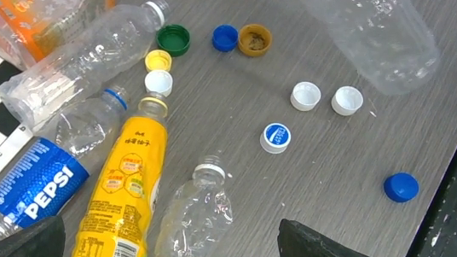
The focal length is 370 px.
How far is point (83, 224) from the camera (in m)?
0.307
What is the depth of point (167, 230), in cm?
32.2
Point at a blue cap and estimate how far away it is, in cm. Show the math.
Pixel: (401, 183)
Edges: (386, 195), (416, 180)
Apparent span = √((416 − 386)² + (195 − 180)²) = 34 px
Real span ≈ 3.4 cm
Depth = focal length × real span / apparent span = 370 × 3.4 / 34 = 37.0 cm
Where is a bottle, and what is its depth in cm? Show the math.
Pixel: (64, 157)
Edges: (15, 164), (60, 207)
Apparent span = √((60 − 15)² + (207 − 164)²) = 62 px
Real span ≈ 5.7 cm
Depth = focal length × real span / apparent span = 370 × 5.7 / 62 = 34.0 cm
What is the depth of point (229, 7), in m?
0.471
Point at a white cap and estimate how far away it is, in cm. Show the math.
Pixel: (348, 97)
Edges: (336, 112), (357, 90)
Apparent span = √((357 − 336)² + (112 − 90)²) = 30 px
Real span ≈ 3.5 cm
Depth = focal length × real span / apparent span = 370 × 3.5 / 30 = 43.2 cm
